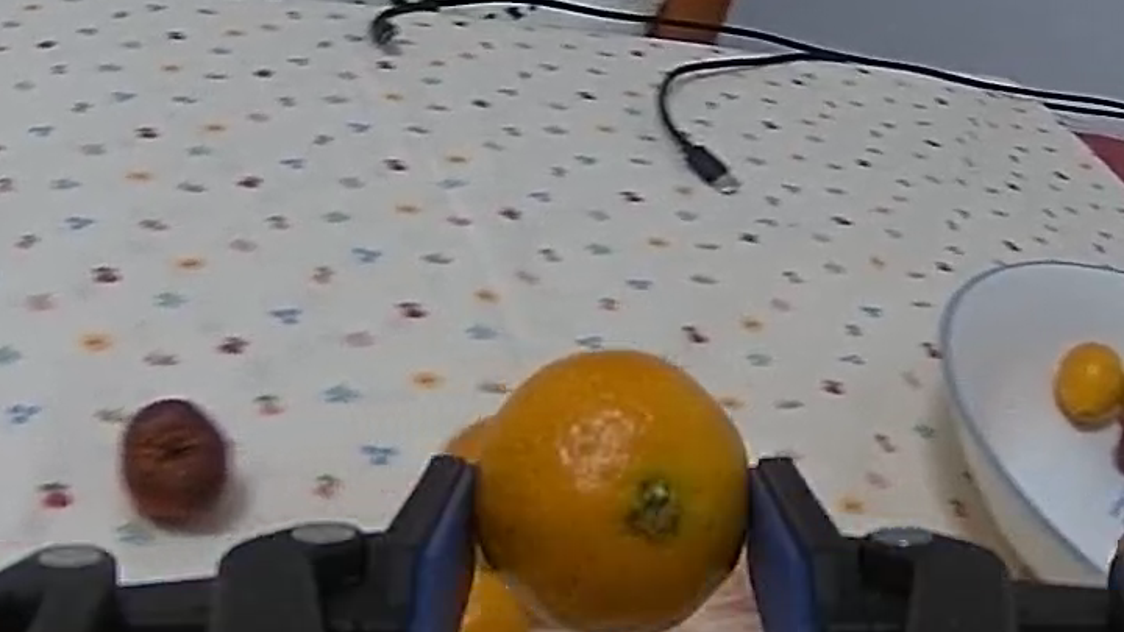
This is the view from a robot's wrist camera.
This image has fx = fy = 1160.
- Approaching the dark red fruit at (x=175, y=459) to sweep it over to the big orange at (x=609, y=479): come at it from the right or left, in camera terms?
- Left.
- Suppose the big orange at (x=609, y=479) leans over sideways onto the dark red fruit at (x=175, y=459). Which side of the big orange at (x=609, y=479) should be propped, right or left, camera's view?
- Left.
